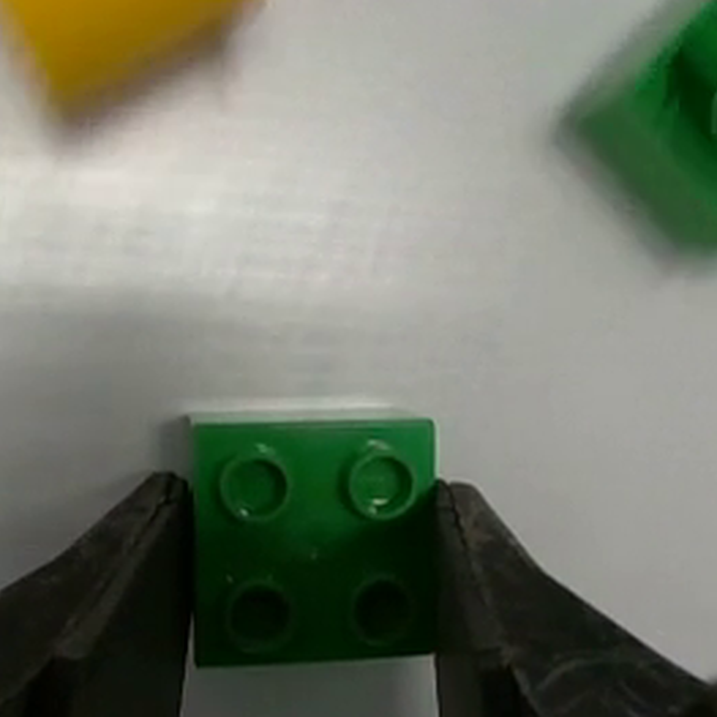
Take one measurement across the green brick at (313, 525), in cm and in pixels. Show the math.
Actual span: about 3.1 cm
Opposite edges: (313, 421), (313, 661)
Span in the image = 661 - 421 = 240 px
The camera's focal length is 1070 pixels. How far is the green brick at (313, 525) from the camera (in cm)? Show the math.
Depth = focal length * actual span / span in the image = 1070 * 3.1 / 240 = 13.8 cm
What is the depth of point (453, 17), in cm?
15.7
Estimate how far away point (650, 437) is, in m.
0.17
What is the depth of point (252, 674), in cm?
15.5
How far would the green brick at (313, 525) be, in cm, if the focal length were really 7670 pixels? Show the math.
Depth = focal length * actual span / span in the image = 7670 * 3.1 / 240 = 99.1 cm
